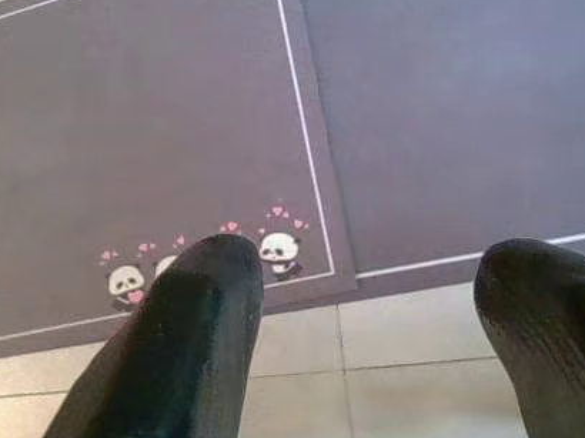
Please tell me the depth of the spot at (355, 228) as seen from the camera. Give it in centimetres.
64.2 cm.
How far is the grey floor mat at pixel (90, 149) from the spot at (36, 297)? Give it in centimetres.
19.0 cm.
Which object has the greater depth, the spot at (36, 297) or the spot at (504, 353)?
The spot at (36, 297).
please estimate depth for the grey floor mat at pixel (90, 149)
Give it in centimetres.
71.3 cm.
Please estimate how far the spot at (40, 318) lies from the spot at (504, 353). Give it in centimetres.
71.4 cm.
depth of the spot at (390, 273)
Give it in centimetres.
63.4 cm.
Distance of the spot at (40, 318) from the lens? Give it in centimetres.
71.8 cm.
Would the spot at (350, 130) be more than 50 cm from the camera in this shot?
Yes.
